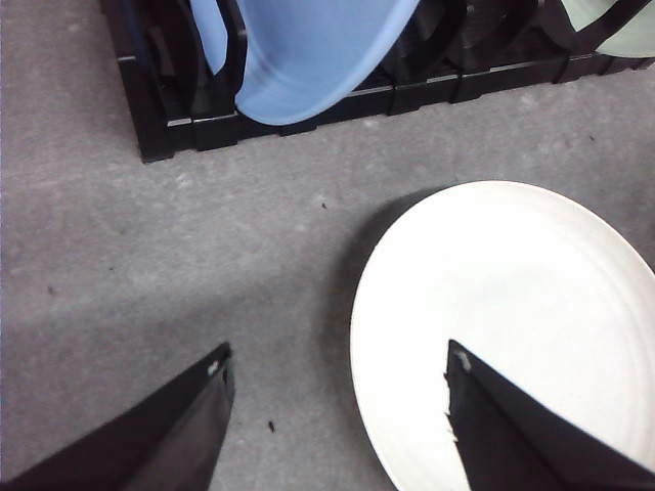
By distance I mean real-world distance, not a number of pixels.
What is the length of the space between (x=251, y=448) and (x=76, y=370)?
9.0 centimetres

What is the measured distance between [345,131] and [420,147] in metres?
0.05

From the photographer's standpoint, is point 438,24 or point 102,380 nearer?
point 102,380

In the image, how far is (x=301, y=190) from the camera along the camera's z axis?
28.1 centimetres

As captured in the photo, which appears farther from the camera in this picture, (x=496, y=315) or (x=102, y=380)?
(x=496, y=315)

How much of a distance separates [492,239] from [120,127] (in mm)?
233

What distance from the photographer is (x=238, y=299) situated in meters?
0.25

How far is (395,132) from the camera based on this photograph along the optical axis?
31.3 centimetres

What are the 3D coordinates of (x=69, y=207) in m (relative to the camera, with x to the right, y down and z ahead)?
(-0.142, -0.020, 0.244)

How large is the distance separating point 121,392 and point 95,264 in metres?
0.07

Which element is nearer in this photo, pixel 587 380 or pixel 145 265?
pixel 145 265

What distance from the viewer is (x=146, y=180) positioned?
0.26 m

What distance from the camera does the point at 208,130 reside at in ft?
0.86

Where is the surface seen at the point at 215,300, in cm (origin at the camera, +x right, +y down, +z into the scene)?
(-6.6, 2.9, 24.5)

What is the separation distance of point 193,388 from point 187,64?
22.0 cm

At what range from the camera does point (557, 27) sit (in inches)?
13.70

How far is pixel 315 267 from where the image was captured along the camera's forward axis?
0.27 metres

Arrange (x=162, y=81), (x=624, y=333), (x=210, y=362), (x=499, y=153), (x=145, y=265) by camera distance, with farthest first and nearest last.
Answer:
(x=499, y=153), (x=624, y=333), (x=162, y=81), (x=145, y=265), (x=210, y=362)

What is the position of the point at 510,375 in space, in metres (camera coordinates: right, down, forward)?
(0.097, 0.075, 0.269)

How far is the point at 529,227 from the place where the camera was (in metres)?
0.30

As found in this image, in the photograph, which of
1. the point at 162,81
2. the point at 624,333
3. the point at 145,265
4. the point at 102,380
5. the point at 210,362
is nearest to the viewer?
the point at 210,362

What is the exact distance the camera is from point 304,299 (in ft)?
0.84

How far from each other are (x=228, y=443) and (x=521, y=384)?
0.16 metres
